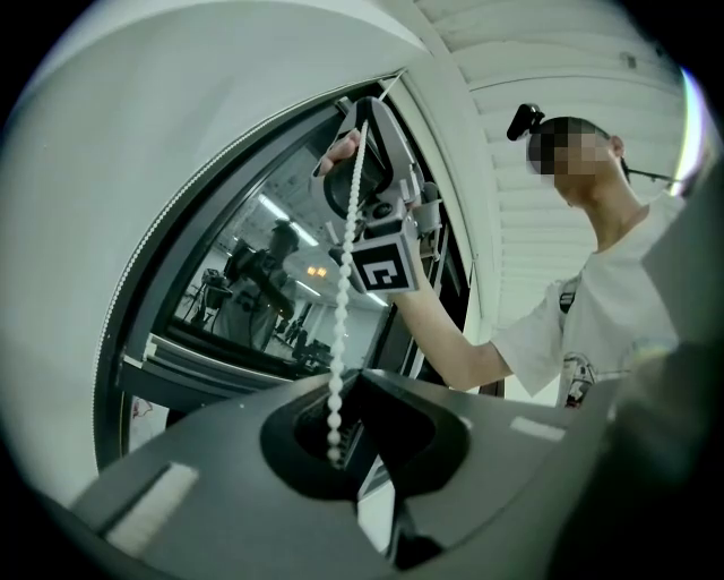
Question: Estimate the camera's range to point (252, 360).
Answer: 28.0 cm

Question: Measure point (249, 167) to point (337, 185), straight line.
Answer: 23.2 cm

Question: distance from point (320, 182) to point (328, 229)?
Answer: 4.0 cm

